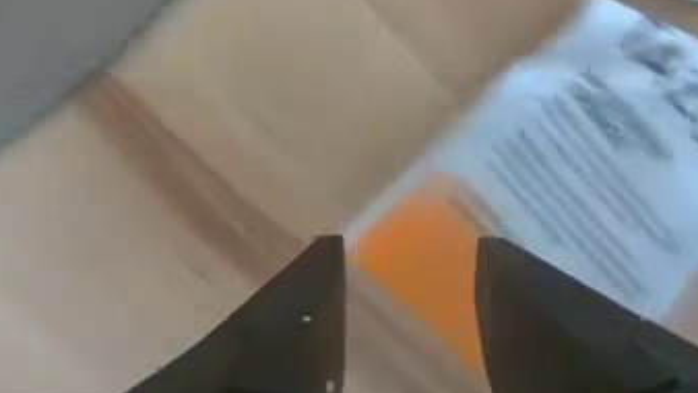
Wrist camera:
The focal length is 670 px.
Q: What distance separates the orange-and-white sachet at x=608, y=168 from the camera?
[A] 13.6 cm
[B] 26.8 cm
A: [A]
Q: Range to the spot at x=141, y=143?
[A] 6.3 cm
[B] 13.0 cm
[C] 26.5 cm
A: [B]
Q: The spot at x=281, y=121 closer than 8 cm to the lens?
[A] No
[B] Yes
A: [A]
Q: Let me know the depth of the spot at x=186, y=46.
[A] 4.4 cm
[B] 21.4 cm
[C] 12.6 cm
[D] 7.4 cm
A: [C]
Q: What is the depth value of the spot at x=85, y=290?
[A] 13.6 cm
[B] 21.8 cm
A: [A]
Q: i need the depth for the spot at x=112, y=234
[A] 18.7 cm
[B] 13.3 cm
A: [B]
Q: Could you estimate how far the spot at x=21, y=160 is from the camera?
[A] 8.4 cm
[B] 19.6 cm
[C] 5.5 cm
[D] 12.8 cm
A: [D]
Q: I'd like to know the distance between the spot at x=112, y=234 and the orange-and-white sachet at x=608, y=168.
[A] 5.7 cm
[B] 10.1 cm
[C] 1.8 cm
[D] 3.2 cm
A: [B]
